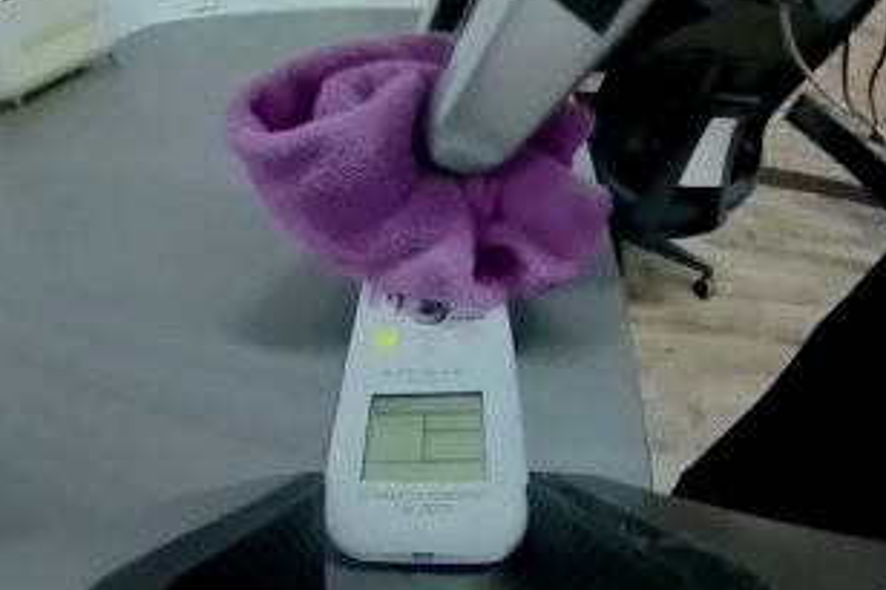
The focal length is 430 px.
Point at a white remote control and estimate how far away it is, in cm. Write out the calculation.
Location: (427, 453)
Edge pixels: (333, 422), (523, 438)
Span in the image = sqrt((523 - 333)^2 + (438 - 422)^2) = 191 px
Real span: about 4.7 cm
Depth = focal length * real span / span in the image = 430 * 4.7 / 191 = 10.6 cm
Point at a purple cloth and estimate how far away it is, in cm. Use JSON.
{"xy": [326, 136], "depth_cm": 9.9}
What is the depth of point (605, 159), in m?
0.82
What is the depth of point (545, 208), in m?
0.13
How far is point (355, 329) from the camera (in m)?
0.12
